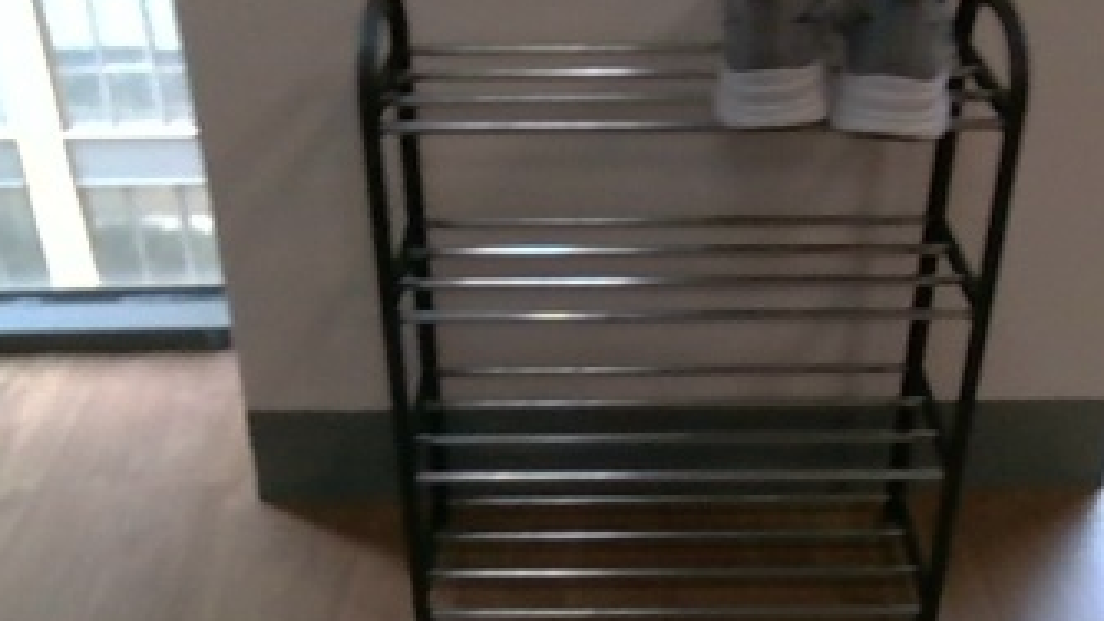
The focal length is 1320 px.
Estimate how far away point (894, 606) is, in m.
1.19
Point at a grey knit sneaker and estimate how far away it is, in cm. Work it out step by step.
Pixel: (894, 21)
Endpoints: (843, 36), (948, 42)
Apparent size = sqrt((948 - 843)^2 + (42 - 36)^2) = 105 px
Actual size ≈ 8.1 cm
Distance = focal length * actual size / apparent size = 1320 * 8.1 / 105 = 101.8 cm
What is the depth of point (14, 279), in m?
1.71
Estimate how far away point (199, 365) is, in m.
1.63
